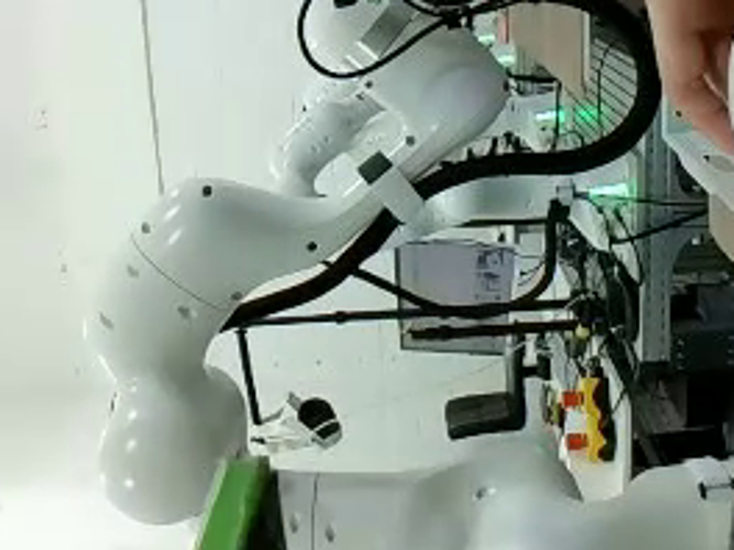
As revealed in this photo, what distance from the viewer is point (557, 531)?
2.624 feet

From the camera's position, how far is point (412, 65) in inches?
30.04

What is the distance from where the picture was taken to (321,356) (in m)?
4.395

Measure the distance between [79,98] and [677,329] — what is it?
287.9cm

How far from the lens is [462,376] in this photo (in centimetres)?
449.8

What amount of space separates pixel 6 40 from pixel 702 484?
12.257ft

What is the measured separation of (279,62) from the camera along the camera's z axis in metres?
4.059

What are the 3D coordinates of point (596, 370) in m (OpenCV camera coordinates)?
(0.492, 0.210, 2.133)

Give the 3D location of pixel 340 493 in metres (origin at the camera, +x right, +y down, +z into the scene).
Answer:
(-0.024, 0.185, 0.842)

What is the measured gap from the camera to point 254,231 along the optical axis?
2.667 feet

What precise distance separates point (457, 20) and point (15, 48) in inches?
142.78

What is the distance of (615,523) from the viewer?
81.3 cm

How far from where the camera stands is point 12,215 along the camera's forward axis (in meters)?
4.177

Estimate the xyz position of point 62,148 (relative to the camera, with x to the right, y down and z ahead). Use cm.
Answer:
(-128.8, -51.7, 410.1)

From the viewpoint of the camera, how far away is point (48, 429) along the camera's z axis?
4.267m

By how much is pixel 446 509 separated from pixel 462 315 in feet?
4.833

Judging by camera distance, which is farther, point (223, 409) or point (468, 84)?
point (223, 409)

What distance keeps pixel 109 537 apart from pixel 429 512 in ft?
10.045

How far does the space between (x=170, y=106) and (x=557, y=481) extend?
11.396ft
